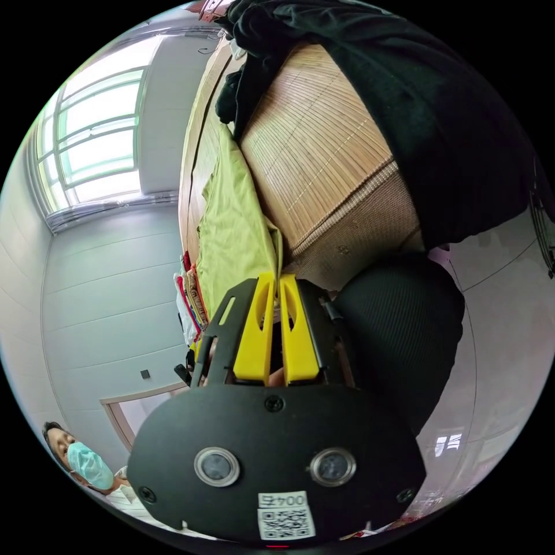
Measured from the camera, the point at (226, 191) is 10.4 inches away.
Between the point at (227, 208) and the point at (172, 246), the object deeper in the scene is the point at (172, 246).
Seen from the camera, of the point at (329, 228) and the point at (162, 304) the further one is the point at (162, 304).
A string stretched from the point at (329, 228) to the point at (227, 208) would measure 8.7 inches.
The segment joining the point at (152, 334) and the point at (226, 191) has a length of 72.4 inches.
